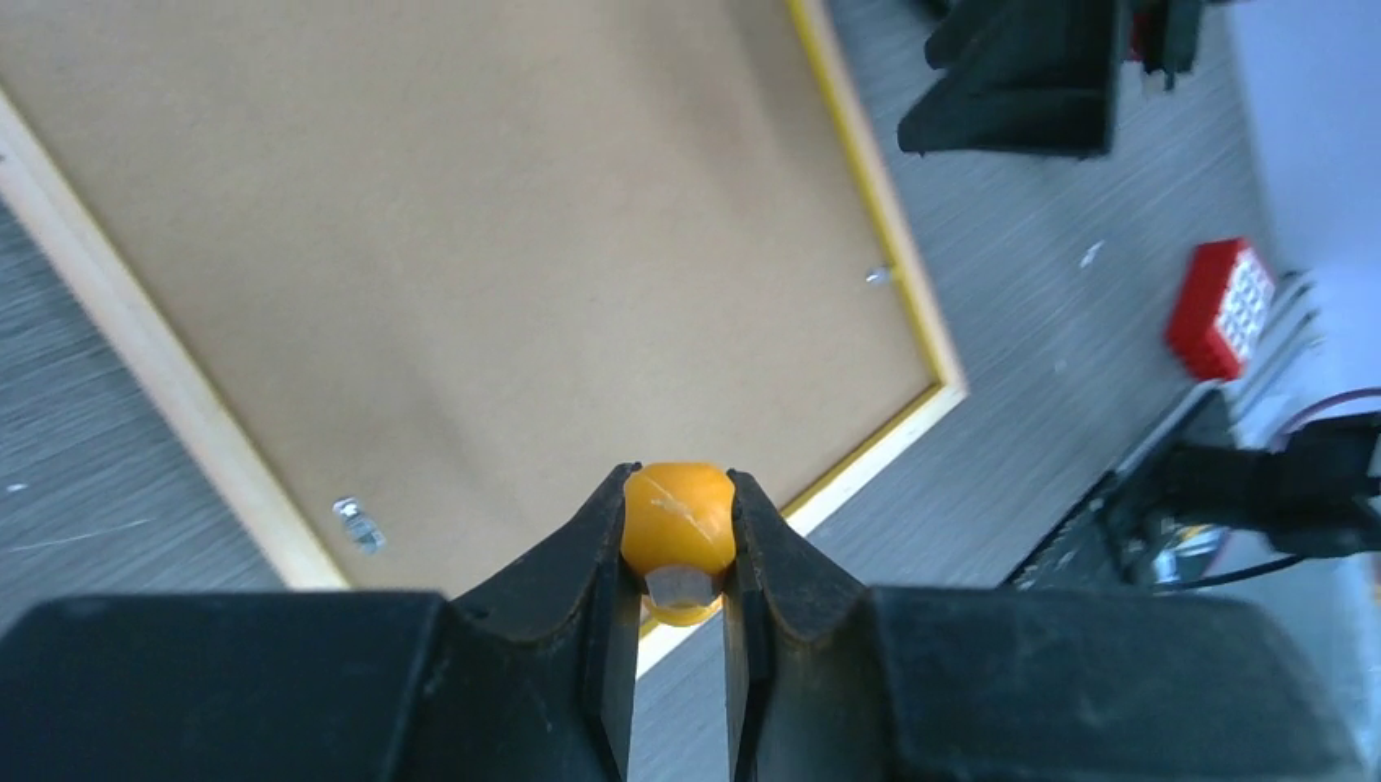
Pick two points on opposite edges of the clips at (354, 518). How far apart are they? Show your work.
True size: about 2.3 cm
Edge pixels: (342, 499), (376, 551)
Size in the image = sqrt((376 - 342)^2 + (551 - 499)^2) = 62 px
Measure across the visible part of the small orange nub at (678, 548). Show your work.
True size: about 2.9 cm
Edge pixels: (678, 463), (678, 626)
Size in the image = 626 - 463 = 163 px
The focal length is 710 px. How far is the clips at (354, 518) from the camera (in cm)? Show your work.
Depth = focal length * true size / size in the image = 710 * 2.3 / 62 = 26.3 cm
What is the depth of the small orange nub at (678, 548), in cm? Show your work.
Depth = focal length * true size / size in the image = 710 * 2.9 / 163 = 12.6 cm
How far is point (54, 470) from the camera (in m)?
0.222
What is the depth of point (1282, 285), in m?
0.671
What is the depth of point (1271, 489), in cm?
48.3
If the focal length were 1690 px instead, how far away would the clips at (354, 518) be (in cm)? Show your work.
Depth = focal length * true size / size in the image = 1690 * 2.3 / 62 = 62.7 cm
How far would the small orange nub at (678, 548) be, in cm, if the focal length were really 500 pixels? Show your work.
Depth = focal length * true size / size in the image = 500 * 2.9 / 163 = 8.9 cm
